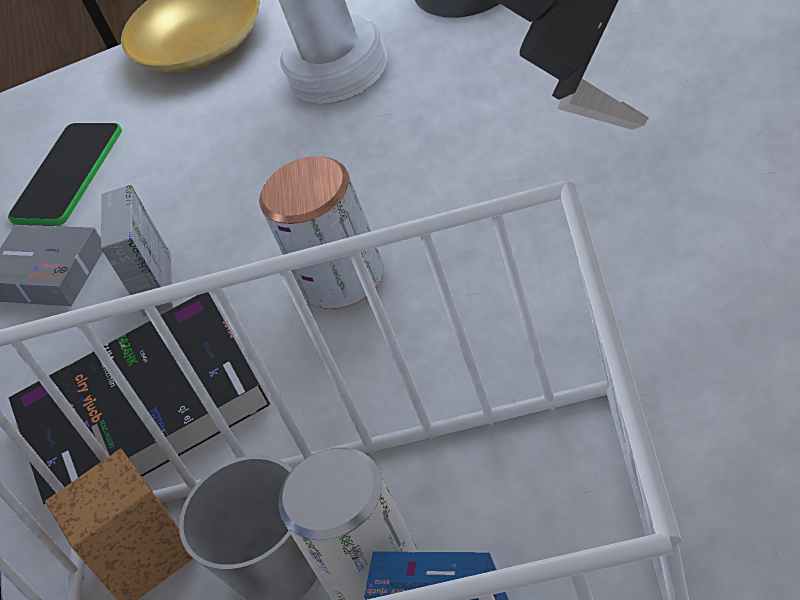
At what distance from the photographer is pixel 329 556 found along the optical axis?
756 millimetres

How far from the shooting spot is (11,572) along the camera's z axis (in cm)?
81.2

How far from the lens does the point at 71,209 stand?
47.60 inches

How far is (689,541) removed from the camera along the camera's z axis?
0.81 meters

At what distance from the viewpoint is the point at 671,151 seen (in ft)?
3.45

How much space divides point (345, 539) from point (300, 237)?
0.974 ft

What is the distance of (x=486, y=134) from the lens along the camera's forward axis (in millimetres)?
1129

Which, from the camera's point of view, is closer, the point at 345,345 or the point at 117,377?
the point at 117,377

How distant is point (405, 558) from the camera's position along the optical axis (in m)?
0.75

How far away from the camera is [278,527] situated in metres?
0.89

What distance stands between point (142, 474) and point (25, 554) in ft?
0.34

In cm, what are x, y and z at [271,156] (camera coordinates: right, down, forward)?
(-12.2, -13.7, 118.9)

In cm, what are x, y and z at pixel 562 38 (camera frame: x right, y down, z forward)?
(9.7, -15.5, 74.1)

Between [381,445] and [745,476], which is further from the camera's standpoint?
[381,445]

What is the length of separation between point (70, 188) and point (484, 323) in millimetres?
478

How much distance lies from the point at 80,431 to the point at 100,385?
5.43 inches

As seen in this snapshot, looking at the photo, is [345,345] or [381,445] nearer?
[381,445]
